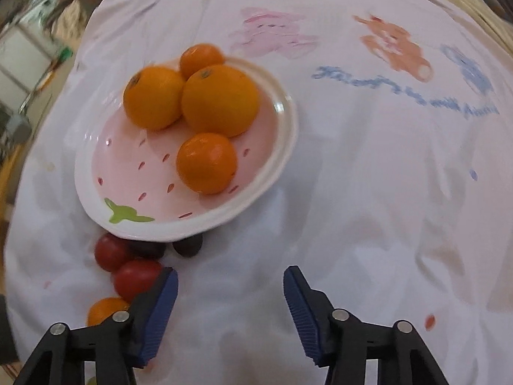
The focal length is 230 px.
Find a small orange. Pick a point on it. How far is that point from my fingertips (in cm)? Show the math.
Where the fingertips would meet: at (232, 276), depth ≈ 12.9 cm
Small orange: at (205, 160), depth ≈ 14.5 cm
Forward = object depth - fingertip depth = 14.5 - 12.9 = 1.6 cm
Right of the fingertips ≈ -1.7 cm
Down from the fingertips ≈ -7.0 cm
Total distance = √(forward² + right² + down²) = √(1.6² + (-1.7)² + (-7.0)²) = 7.4 cm
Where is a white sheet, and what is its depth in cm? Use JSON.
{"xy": [402, 204], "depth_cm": 13.5}
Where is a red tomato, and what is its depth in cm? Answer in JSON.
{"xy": [137, 275], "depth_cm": 14.2}
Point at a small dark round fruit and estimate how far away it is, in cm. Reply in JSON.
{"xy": [189, 247], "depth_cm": 15.4}
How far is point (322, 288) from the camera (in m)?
0.130
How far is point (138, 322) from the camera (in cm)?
7.4
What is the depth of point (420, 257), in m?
0.122
